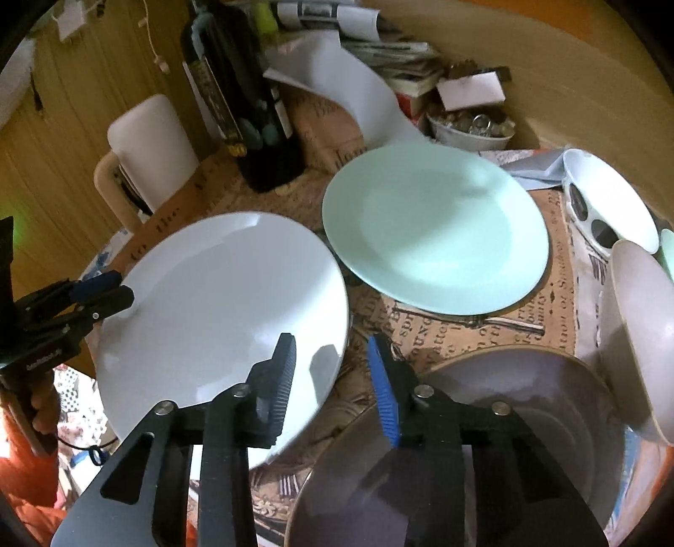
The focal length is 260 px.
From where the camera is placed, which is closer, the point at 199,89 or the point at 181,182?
the point at 199,89

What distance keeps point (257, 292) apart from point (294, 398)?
81 millimetres

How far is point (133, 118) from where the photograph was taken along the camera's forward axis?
0.160 metres

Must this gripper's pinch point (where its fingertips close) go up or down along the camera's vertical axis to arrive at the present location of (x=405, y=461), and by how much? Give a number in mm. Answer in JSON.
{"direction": "down", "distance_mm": 50}

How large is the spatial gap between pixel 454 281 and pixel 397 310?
1.76 inches

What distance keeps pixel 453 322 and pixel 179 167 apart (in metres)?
0.290

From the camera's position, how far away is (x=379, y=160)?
227mm

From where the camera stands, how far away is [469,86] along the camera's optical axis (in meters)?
0.184

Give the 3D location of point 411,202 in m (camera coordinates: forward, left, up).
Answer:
(0.208, -0.070, 0.065)

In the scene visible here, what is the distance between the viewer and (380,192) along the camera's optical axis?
0.710 ft

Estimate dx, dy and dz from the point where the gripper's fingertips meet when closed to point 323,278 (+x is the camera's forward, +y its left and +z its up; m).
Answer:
(0.028, 0.005, 0.037)

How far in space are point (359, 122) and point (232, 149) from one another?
129 millimetres

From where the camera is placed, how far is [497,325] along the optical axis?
137mm

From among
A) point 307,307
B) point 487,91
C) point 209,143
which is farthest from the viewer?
point 209,143

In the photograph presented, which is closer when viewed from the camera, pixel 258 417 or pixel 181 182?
pixel 258 417

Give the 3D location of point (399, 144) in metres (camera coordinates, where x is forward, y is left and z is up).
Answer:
(0.235, -0.071, 0.137)

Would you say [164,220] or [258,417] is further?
[164,220]

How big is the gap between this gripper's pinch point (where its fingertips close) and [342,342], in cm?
0.7

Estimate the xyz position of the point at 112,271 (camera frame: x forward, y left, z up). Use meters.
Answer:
(0.182, 0.204, 0.007)

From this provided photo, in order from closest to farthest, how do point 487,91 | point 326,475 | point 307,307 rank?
point 326,475
point 307,307
point 487,91

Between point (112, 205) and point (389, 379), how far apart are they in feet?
0.939

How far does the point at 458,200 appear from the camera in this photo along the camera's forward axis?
0.665 ft

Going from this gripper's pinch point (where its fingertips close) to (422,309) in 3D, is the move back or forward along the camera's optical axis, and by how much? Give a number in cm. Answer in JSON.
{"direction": "forward", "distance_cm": 2.5}

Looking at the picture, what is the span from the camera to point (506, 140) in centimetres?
19.9

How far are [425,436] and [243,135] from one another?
0.259m

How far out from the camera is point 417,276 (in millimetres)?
166

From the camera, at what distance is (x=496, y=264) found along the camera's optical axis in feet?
0.526
